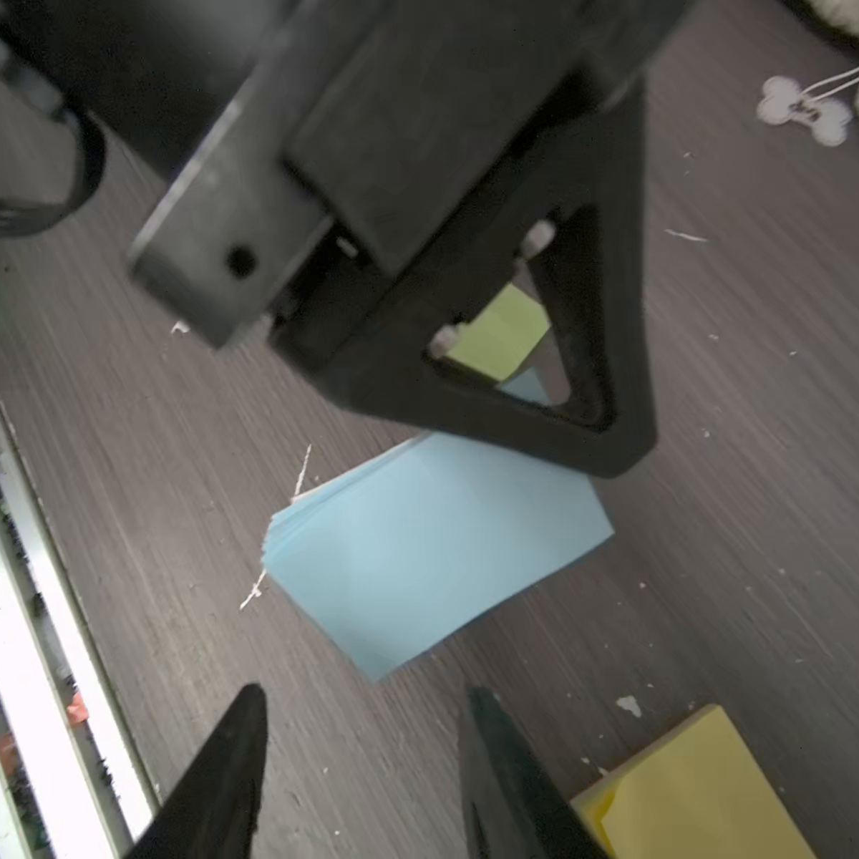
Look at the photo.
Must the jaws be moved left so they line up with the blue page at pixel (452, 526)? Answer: No
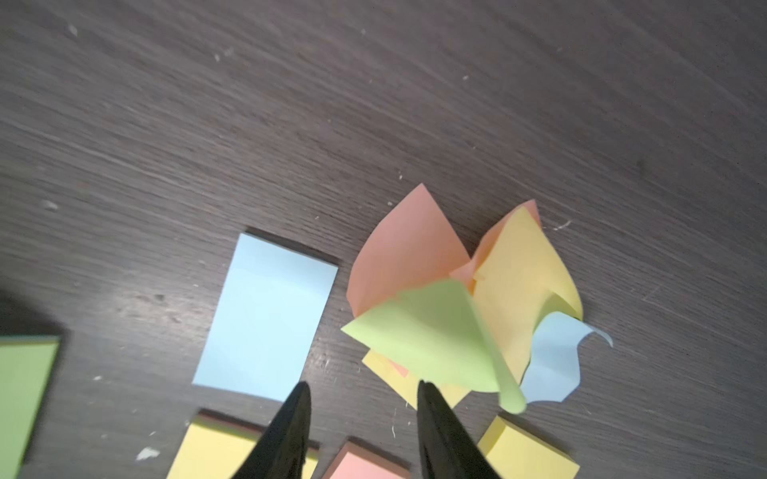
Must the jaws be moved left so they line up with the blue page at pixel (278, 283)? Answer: Yes
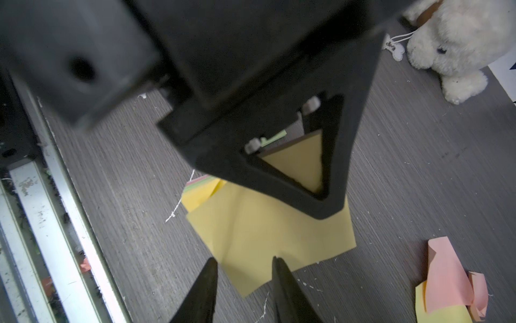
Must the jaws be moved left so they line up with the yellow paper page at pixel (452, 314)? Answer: No
